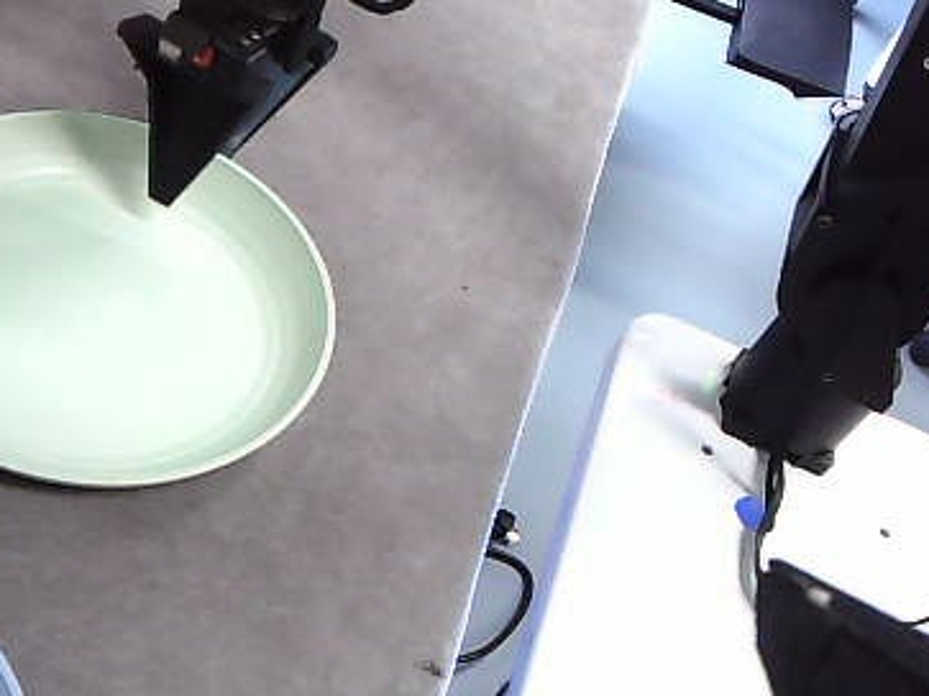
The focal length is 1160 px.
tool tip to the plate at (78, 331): 37.8 centimeters
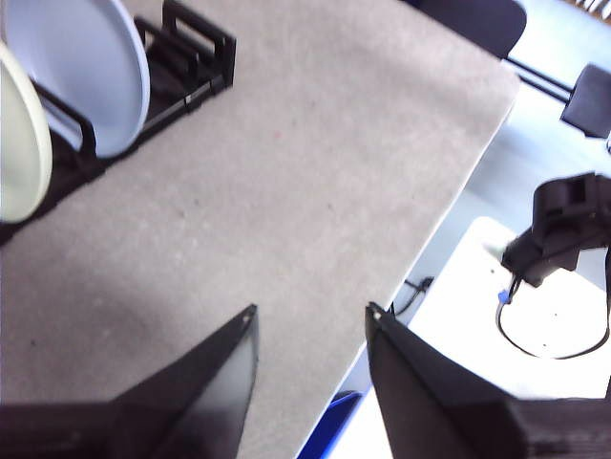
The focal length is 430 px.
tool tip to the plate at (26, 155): 39.2 centimeters
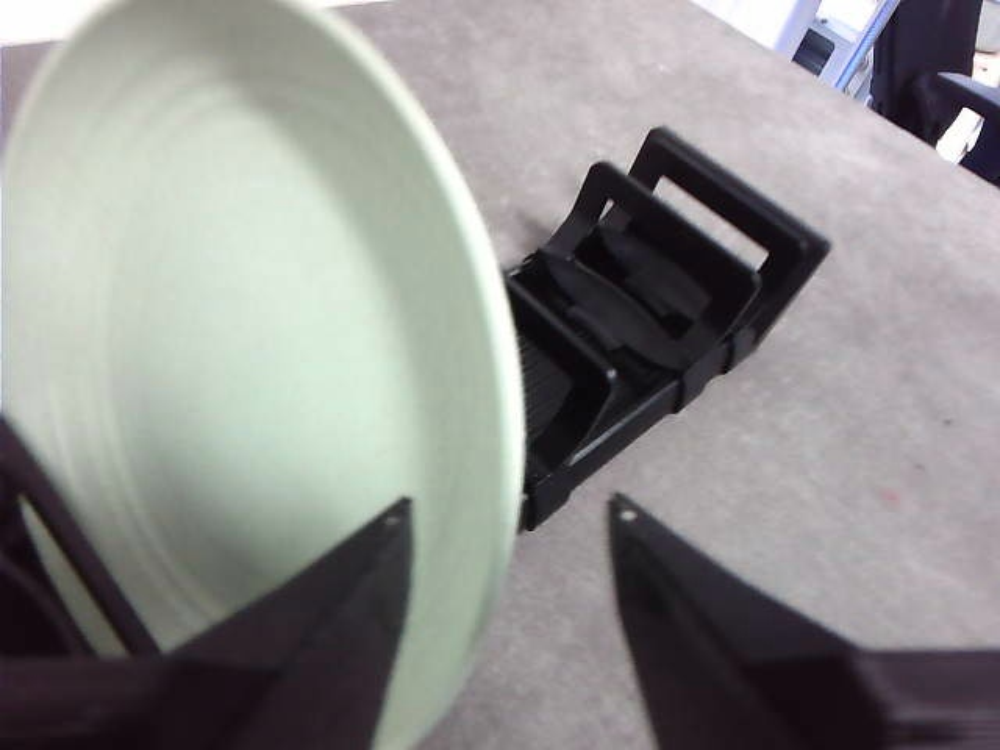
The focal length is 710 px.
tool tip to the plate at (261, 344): 9.8 centimeters
